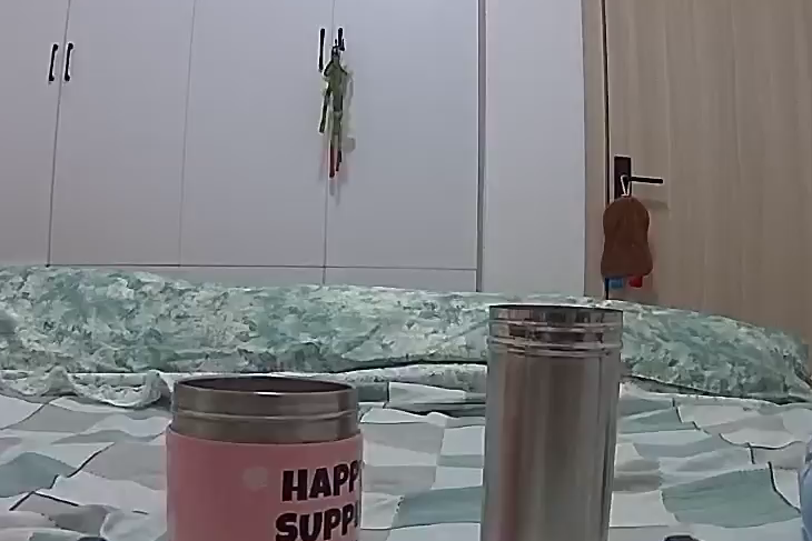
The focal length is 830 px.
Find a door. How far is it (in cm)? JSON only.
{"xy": [715, 88], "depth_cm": 234.2}
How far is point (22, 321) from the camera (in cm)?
125.4
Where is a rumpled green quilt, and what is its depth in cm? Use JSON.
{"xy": [281, 321], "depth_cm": 123.3}
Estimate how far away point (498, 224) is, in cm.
237.5
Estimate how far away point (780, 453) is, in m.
0.708
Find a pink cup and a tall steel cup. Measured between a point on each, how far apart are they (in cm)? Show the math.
Pink cup: pixel (267, 516), depth ≈ 31.0 cm
Tall steel cup: pixel (548, 449), depth ≈ 36.5 cm
Difference across the image ≈ 11.9 cm
Depth difference = 36.5 - 31.0 = 5.5 cm
Distance = √(difference across the image² + depth difference²) = √(11.9² + 5.5²) = 13.1 cm
